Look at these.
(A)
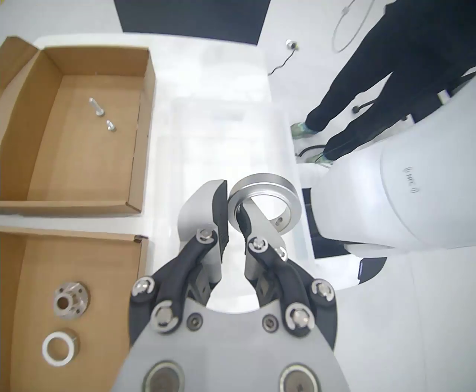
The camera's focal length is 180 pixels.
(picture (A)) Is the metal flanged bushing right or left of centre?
Left.
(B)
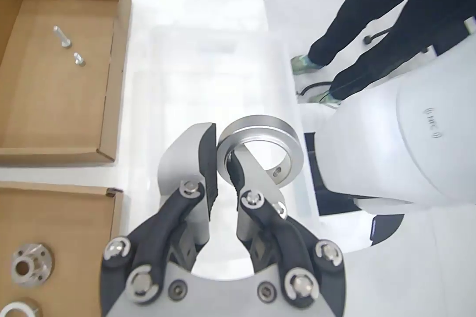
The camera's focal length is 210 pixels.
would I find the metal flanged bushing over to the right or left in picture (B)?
Left.
